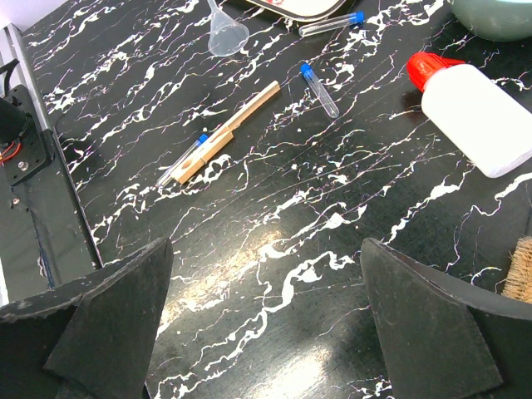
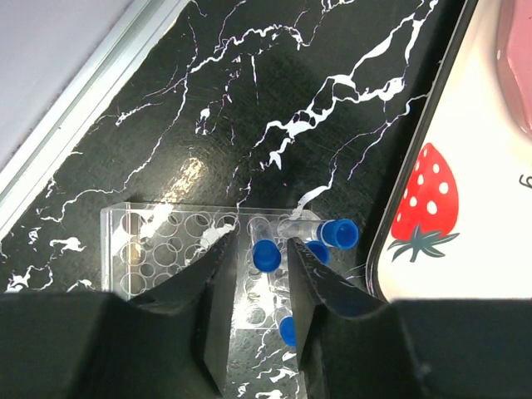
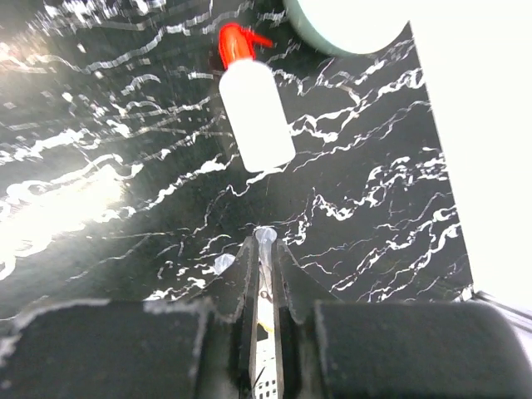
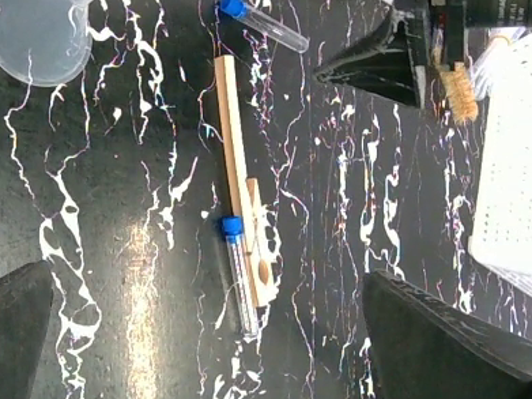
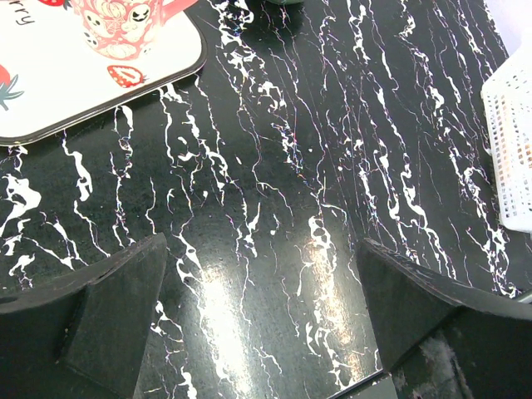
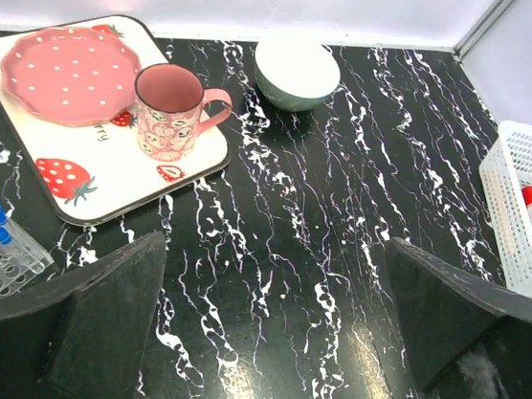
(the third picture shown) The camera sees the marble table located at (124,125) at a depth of 0.332 m.
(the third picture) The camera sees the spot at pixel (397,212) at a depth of 0.487 m.
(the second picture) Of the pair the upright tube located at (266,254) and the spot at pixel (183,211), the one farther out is the spot at pixel (183,211).
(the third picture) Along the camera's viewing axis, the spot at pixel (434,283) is 0.538 m out.
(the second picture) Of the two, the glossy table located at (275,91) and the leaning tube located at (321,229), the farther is the glossy table.
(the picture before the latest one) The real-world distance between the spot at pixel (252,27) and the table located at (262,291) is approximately 0.354 m.
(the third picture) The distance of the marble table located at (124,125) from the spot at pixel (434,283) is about 0.517 m.
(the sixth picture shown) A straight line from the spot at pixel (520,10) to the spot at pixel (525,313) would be 1.027 m long.
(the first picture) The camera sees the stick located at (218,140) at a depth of 0.398 m.
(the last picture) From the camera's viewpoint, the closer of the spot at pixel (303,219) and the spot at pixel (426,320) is the spot at pixel (426,320).
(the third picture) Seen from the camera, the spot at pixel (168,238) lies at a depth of 0.363 m.
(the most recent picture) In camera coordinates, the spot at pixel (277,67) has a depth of 0.673 m.
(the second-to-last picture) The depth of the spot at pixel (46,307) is 0.067 m.
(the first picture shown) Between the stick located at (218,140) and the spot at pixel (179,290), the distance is 0.181 m.
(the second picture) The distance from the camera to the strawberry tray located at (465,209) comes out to 0.238 m.
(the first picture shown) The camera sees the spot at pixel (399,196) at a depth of 0.330 m.
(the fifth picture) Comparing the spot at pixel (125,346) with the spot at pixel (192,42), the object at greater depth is the spot at pixel (192,42).
